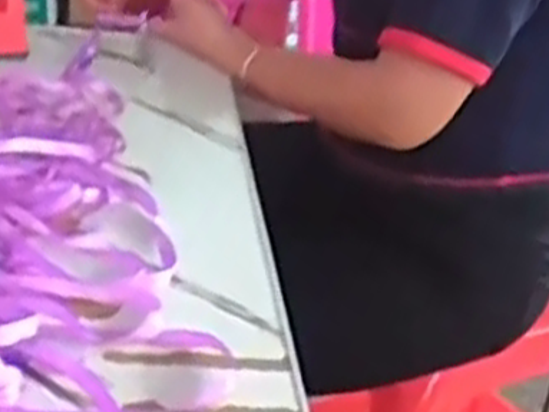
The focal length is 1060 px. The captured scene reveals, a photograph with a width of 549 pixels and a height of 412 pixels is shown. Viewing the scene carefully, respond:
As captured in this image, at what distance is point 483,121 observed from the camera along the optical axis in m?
0.94

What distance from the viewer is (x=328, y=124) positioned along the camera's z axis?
1.06 m

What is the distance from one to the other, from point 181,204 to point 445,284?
0.38 metres

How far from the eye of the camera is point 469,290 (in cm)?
115.6

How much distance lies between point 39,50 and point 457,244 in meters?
0.47

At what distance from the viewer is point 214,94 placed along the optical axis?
39.56 inches

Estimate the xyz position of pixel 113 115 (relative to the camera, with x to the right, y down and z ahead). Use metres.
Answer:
(-0.141, -0.079, 0.926)

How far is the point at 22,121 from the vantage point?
847 mm

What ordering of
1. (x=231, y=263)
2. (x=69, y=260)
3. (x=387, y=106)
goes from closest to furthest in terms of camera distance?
1. (x=69, y=260)
2. (x=231, y=263)
3. (x=387, y=106)

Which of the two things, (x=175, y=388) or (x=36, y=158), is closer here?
(x=175, y=388)

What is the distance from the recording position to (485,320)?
1.19 meters

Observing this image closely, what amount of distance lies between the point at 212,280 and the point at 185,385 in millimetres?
221

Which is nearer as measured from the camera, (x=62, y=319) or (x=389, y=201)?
(x=62, y=319)

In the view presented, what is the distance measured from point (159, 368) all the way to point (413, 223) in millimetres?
579

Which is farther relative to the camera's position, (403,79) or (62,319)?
(403,79)

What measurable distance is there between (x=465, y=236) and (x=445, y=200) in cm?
5.6

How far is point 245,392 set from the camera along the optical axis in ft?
1.83

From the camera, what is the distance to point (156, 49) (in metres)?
1.09

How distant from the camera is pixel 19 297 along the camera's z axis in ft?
1.96

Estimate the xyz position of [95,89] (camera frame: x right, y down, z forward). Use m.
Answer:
(-0.159, -0.103, 0.938)

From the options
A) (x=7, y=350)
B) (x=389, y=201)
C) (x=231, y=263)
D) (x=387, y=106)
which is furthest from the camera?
(x=389, y=201)

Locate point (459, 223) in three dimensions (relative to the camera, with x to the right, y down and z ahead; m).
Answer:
(0.187, 0.017, 1.069)

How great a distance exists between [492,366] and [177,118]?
0.42 meters
